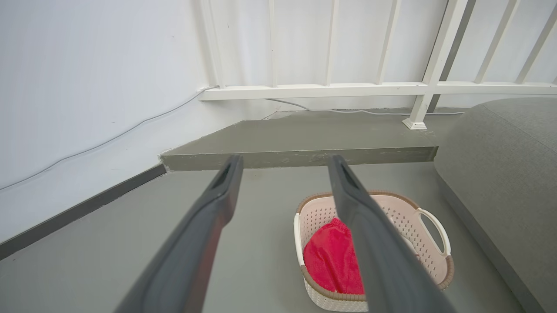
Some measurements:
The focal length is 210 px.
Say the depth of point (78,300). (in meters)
0.448 meters.

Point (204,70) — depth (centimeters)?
74.1 centimeters, roughly.

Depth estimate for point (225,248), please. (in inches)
The depth is 21.9 inches.

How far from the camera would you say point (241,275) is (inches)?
Estimated at 19.6 inches.

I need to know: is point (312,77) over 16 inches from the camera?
Yep

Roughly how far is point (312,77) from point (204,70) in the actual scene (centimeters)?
The distance is about 48.1 centimeters.

